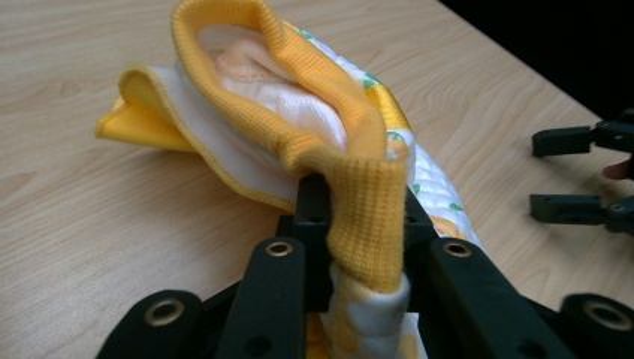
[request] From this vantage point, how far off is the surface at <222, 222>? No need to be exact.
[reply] 19 cm.
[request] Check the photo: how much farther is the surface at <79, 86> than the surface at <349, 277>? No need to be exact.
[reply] 14 cm.
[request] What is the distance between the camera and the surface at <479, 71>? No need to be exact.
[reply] 35 cm.
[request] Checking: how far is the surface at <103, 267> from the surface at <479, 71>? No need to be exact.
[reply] 37 cm.
